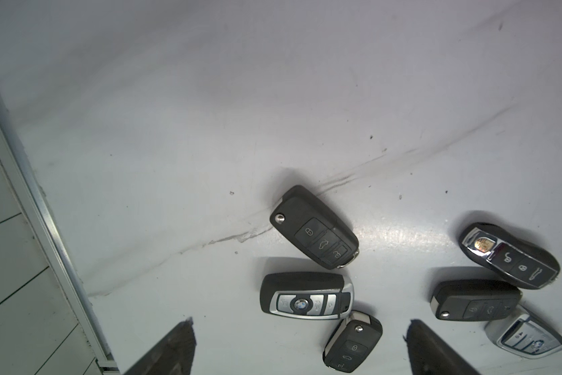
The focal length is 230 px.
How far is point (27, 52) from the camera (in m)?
0.123
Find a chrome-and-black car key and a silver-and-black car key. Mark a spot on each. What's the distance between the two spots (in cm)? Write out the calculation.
Chrome-and-black car key: pixel (464, 299), depth ≈ 17.6 cm
Silver-and-black car key: pixel (355, 337), depth ≈ 19.5 cm
Gap across the image ≈ 8.9 cm
Depth gap = 19.5 - 17.6 = 1.9 cm
Distance = √(gap across the image² + depth gap²) = √(8.9² + 1.9²) = 9.1 cm
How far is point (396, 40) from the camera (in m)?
0.122
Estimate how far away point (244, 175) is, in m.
0.152
